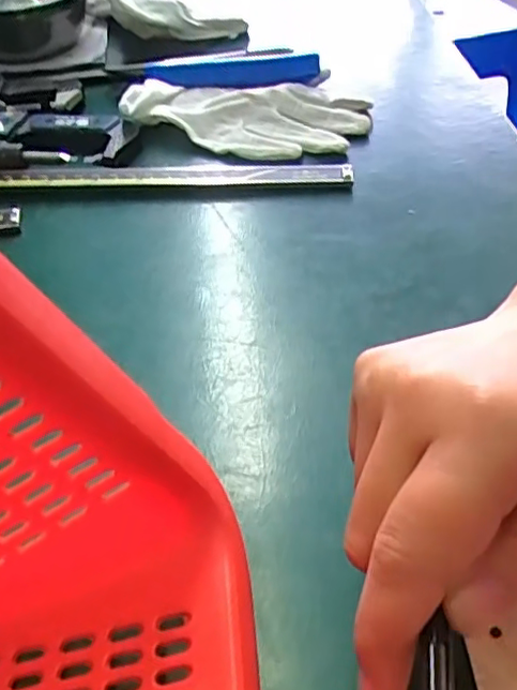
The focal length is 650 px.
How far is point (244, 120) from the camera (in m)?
0.406
